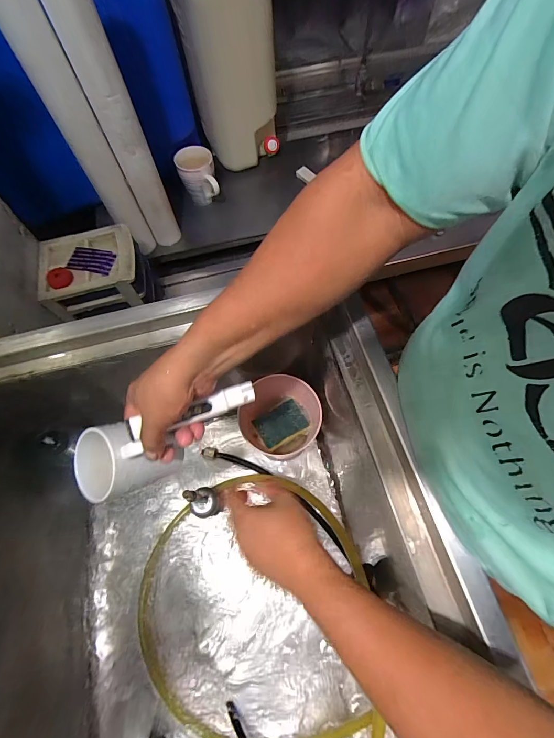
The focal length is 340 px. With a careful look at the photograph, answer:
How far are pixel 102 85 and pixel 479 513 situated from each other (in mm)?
708

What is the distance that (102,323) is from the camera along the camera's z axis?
44.3cm

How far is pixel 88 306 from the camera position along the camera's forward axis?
2.037 feet

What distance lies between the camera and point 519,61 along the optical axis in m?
0.16

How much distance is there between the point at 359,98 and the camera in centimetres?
97.9

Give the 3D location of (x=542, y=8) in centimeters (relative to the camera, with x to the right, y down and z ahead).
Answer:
(12.2, -16.7, 14.9)

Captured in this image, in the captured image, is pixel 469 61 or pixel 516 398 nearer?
pixel 469 61

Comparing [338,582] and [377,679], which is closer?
[377,679]

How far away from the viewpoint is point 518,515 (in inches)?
10.03

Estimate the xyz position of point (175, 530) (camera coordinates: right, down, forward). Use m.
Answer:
(-0.202, 0.316, 0.705)

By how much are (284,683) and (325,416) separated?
46.6 centimetres

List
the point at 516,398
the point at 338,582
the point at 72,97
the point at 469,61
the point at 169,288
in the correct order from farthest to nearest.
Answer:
the point at 169,288, the point at 72,97, the point at 338,582, the point at 516,398, the point at 469,61

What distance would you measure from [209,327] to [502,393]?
234 mm

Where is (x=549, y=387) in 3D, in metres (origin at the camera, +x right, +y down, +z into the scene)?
(0.171, 0.010, 0.218)

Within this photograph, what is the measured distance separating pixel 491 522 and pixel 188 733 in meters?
0.64

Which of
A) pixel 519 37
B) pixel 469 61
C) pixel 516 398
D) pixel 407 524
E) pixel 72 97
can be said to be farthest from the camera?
pixel 72 97

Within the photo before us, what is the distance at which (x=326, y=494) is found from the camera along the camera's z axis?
2.382 ft

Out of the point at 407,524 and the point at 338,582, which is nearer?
the point at 338,582

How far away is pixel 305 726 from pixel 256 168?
45.38 inches

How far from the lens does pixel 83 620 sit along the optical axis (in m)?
0.64

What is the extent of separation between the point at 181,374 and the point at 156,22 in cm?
74.3

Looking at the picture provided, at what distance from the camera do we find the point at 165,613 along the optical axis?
65.5 cm

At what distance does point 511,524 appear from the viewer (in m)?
0.26
